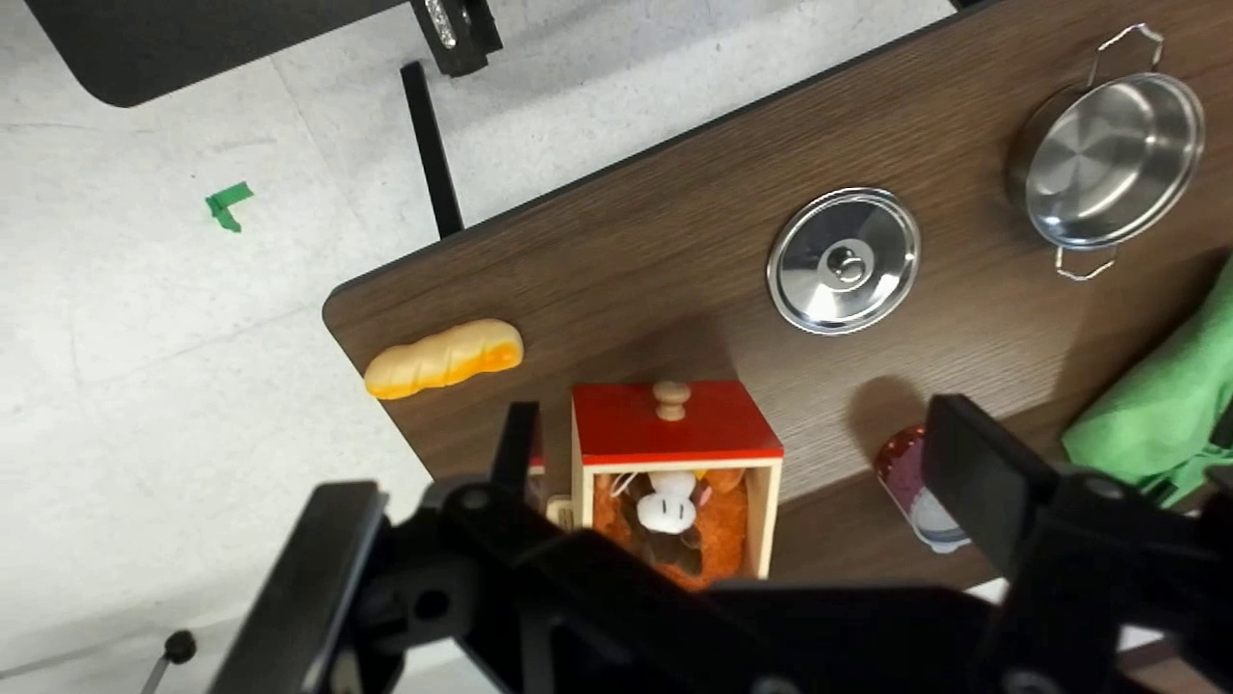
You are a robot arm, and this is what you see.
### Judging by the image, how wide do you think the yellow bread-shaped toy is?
3.3 centimetres

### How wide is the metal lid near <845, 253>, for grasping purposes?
9.6 centimetres

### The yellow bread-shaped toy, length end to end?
10.1 centimetres

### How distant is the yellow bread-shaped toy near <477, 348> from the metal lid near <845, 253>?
23.6 centimetres

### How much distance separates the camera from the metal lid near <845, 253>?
44.0 centimetres

